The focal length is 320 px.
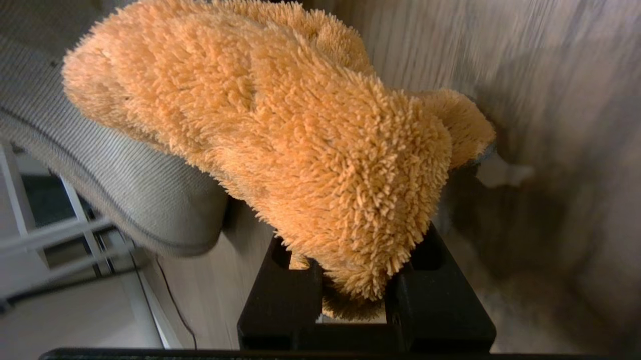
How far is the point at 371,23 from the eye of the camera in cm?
17.6

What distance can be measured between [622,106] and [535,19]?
0.044 meters

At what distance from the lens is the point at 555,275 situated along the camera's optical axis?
13.8 centimetres

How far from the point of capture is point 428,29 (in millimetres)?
153

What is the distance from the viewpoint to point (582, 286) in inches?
5.14

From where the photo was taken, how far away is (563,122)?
4.91 inches

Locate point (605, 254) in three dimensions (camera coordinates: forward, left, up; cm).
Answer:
(12.5, -11.1, -2.9)

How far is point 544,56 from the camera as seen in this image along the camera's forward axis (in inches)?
4.81

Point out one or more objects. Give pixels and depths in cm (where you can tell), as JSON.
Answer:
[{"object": "fluffy cloth", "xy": [280, 124]}, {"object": "curled rug", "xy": [124, 190], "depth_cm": 30.2}]

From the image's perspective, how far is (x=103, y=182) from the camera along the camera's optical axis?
0.991ft

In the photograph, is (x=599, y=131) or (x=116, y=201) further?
(x=116, y=201)

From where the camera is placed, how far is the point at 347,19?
0.186 metres

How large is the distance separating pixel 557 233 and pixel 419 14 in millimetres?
117

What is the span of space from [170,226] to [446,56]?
0.294 meters

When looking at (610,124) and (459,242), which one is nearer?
(610,124)

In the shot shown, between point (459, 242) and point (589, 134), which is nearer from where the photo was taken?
point (589, 134)

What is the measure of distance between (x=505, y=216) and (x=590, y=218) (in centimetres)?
3.3

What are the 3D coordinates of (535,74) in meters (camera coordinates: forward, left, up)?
(0.127, -0.085, 0.042)
